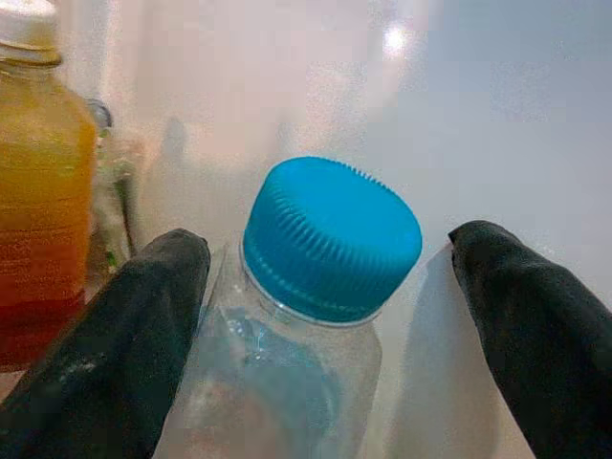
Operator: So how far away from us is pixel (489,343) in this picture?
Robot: 3.3 in
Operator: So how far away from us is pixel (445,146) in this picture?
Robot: 4.1 in
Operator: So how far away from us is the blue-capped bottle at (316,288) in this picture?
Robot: 2.7 in
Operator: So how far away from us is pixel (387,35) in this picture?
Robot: 4.6 in
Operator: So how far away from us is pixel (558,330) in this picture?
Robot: 2.4 in
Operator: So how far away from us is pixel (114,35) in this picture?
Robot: 12.4 in
